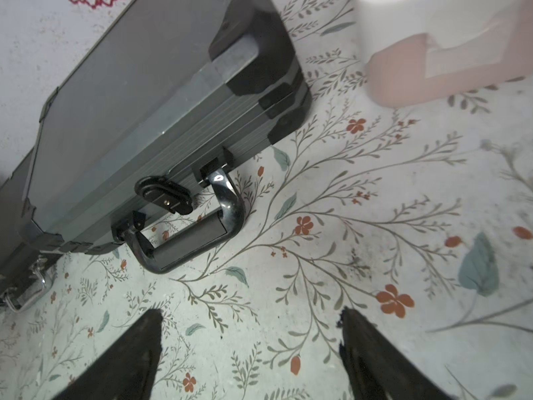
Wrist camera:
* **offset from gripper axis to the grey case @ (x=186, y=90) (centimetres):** left 5; up 8
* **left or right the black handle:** left
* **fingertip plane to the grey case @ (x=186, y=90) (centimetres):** 11
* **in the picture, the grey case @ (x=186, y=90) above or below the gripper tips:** above
